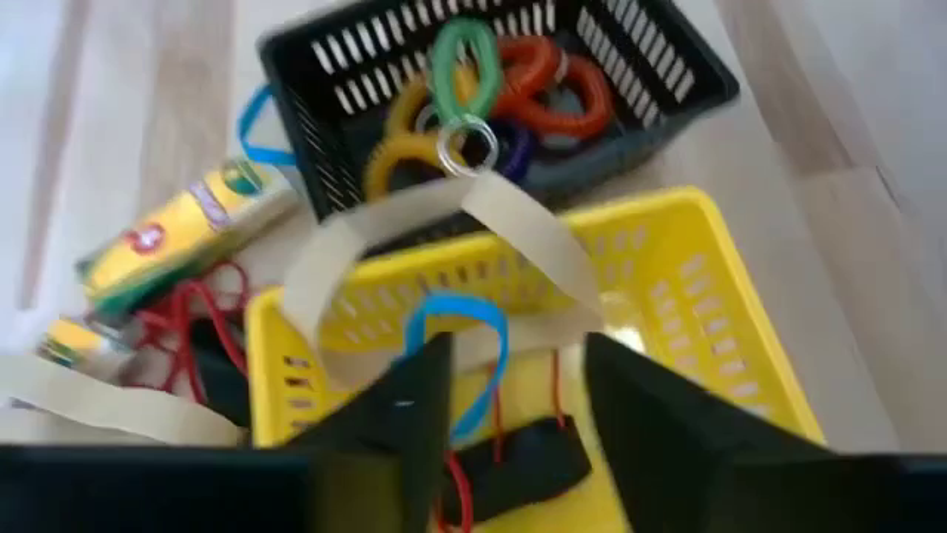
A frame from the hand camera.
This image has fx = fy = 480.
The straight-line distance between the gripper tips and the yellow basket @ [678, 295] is 9 cm.
